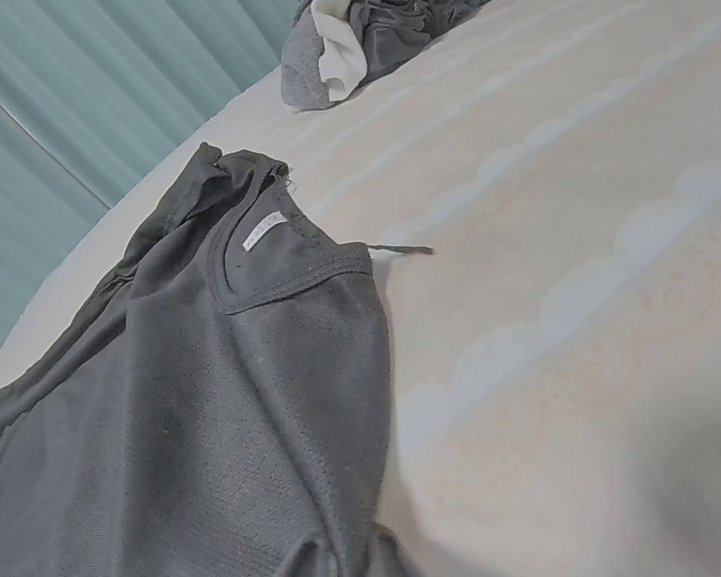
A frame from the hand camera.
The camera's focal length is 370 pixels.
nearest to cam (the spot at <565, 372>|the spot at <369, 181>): The spot at <565, 372>.
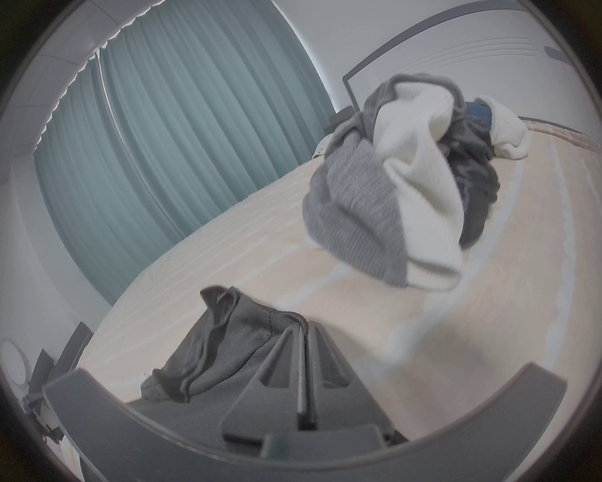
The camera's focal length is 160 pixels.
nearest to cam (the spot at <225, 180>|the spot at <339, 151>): The spot at <339, 151>.
